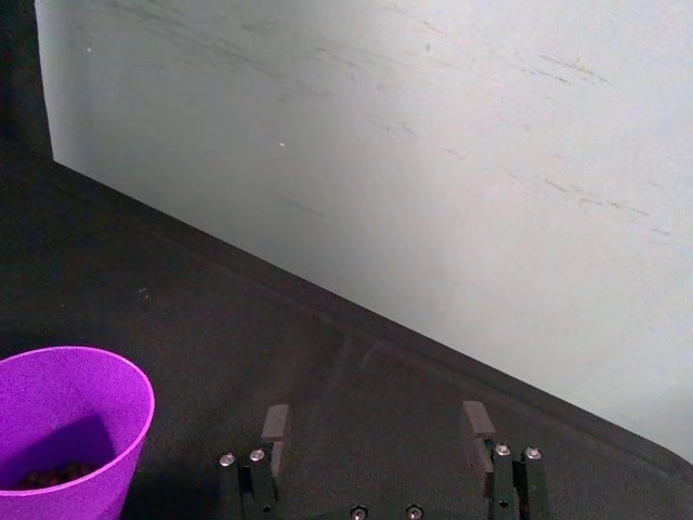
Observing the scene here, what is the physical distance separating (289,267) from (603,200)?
0.513 m

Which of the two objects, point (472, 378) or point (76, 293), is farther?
point (472, 378)

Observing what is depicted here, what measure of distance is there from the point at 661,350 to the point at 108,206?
76.8cm

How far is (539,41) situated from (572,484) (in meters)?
0.512

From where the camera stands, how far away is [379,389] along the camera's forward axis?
331mm

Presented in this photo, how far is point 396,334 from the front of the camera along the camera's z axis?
39.8cm

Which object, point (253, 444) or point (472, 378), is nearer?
point (253, 444)

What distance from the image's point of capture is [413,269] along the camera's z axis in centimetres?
71.4

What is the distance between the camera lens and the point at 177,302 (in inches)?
13.72

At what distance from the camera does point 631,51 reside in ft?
1.699

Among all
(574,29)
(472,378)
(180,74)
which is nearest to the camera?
(472,378)

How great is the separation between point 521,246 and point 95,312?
1.842 feet

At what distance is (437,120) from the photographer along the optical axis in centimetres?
61.8

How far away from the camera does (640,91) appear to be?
1.735 ft

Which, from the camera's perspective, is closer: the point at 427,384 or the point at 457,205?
the point at 427,384

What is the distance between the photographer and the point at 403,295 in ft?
2.424

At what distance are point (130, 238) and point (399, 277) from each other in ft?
1.454

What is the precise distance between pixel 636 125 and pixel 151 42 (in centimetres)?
75.0

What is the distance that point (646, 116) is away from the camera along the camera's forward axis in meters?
0.535

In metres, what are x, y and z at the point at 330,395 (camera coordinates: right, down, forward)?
(-0.011, 0.099, 0.312)

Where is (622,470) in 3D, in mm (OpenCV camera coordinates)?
(223, 169, 341)

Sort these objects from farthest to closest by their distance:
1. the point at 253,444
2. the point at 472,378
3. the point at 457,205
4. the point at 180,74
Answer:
the point at 180,74, the point at 457,205, the point at 472,378, the point at 253,444

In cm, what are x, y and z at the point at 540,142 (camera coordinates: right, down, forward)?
(26.9, -16.3, 58.5)
